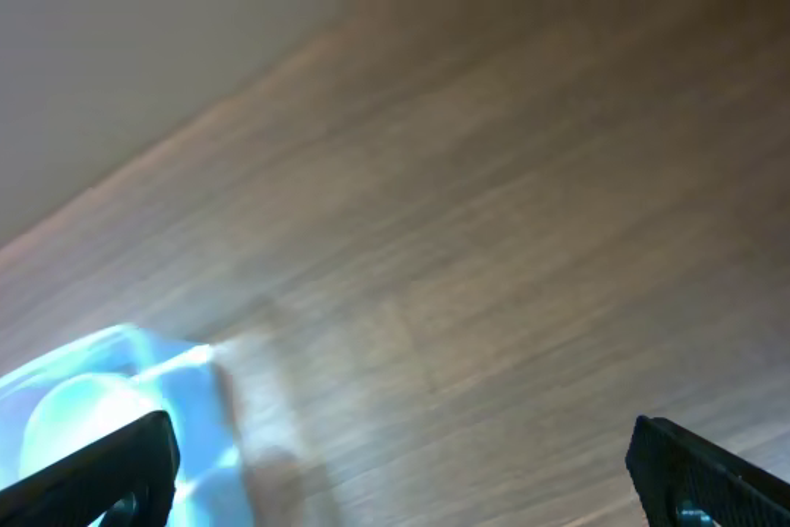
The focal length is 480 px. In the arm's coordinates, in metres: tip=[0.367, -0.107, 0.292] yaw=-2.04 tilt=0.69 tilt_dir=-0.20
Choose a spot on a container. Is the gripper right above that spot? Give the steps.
Container: pixel (171, 395)
Going straight down, the gripper lands at: (499, 389)
Offset right in the picture ≈ -0.247 m
Offset up in the picture ≈ -0.006 m
Picture right, in the arm's axes = (cos(yaw), sin(yaw)) = (cos(-2.04), sin(-2.04)) = (-0.452, -0.892)
Picture up, in the arm's axes = (-sin(yaw), cos(yaw)) = (0.892, -0.452)
Move = offset right · picture right + offset up · picture up = -0.247 · (-0.452, -0.892) + (-0.006) · (0.892, -0.452) = (0.106, 0.223) m
Goal = tip + move = (0.367, -0.107) + (0.106, 0.223) = (0.473, 0.116) m
Length of the move = √(0.106² + 0.223²) = 0.247 m
Lined up (within 0.02 m)? 0.247 ≥ 0.02, so no
